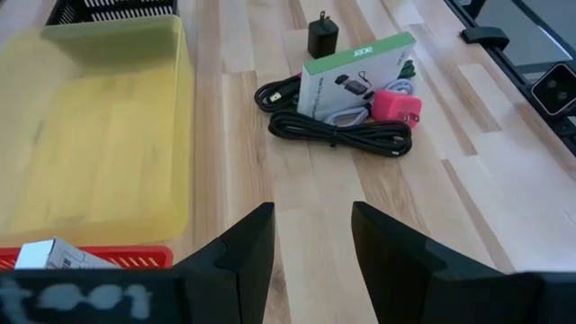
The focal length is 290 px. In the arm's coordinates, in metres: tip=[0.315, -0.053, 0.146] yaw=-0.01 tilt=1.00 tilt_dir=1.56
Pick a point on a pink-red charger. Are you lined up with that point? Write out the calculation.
Pink-red charger: pixel (395, 106)
Going straight down, the gripper lands at: (303, 304)
Error right in the image ~ 0.094 m
Error up in the image ~ 0.171 m
Image right, in the arm's axes = (cos(yaw), sin(yaw)) = (cos(-0.01), sin(-0.01)) = (1.000, -0.010)
Image up, in the arm's axes = (-sin(yaw), cos(yaw)) = (0.010, 1.000)
Move = error right * image right + error up * image up = 0.094 * (1.000, -0.010) + 0.171 * (0.010, 1.000) = (0.096, 0.170) m
Target = tip + move = (0.315, -0.053) + (0.096, 0.170) = (0.411, 0.117) m
Distance to move = sqrt(0.096**2 + 0.170**2) = 0.195 m
Lined up (within 0.02 m)? 0.195 >= 0.02, so no
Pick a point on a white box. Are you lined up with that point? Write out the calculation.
White box: pixel (54, 256)
Going straight down, the gripper lands at: (303, 304)
Error right in the image ~ -0.123 m
Error up in the image ~ -0.003 m
Image right, in the arm's axes = (cos(yaw), sin(yaw)) = (cos(-0.01), sin(-0.01)) = (1.000, -0.010)
Image up, in the arm's axes = (-sin(yaw), cos(yaw)) = (0.010, 1.000)
Move = error right * image right + error up * image up = -0.123 * (1.000, -0.010) + (-0.003) * (0.010, 1.000) = (-0.123, -0.002) m
Target = tip + move = (0.315, -0.053) + (-0.123, -0.002) = (0.192, -0.055) m
Distance to move = sqrt((-0.123)**2 + (-0.002)**2) = 0.123 m
Lined up (within 0.02 m)? 0.123 >= 0.02, so no
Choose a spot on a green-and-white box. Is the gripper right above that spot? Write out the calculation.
Green-and-white box: pixel (355, 76)
Going straight down, the gripper lands at: (303, 304)
Error right in the image ~ 0.053 m
Error up in the image ~ 0.192 m
Image right, in the arm's axes = (cos(yaw), sin(yaw)) = (cos(-0.01), sin(-0.01)) = (1.000, -0.010)
Image up, in the arm's axes = (-sin(yaw), cos(yaw)) = (0.010, 1.000)
Move = error right * image right + error up * image up = 0.053 * (1.000, -0.010) + 0.192 * (0.010, 1.000) = (0.055, 0.191) m
Target = tip + move = (0.315, -0.053) + (0.055, 0.191) = (0.370, 0.138) m
Distance to move = sqrt(0.055**2 + 0.191**2) = 0.199 m
Lined up (within 0.02 m)? 0.199 >= 0.02, so no
